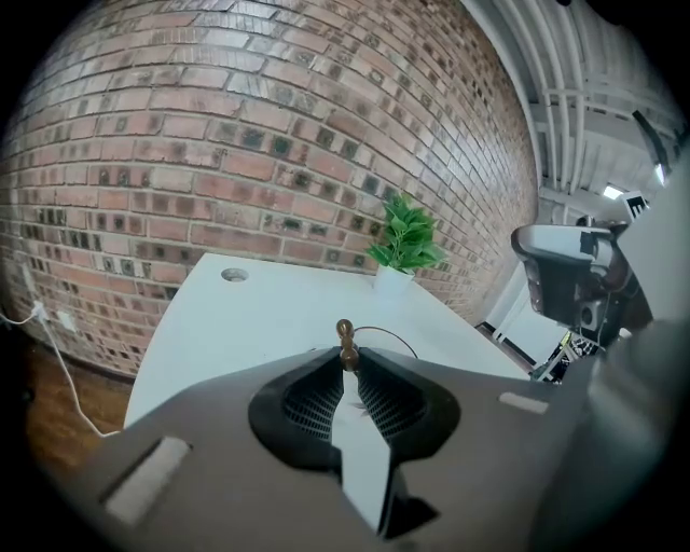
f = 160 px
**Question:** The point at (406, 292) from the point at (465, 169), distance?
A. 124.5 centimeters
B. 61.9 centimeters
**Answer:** B

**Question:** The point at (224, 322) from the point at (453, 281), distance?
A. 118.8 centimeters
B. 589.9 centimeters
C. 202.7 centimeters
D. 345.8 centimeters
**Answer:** A

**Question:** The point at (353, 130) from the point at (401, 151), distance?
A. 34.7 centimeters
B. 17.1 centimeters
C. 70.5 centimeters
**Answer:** B

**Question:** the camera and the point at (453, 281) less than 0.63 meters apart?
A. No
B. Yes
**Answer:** A

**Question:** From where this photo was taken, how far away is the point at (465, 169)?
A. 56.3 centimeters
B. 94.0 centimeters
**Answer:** A

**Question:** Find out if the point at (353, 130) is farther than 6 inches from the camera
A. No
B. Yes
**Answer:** B

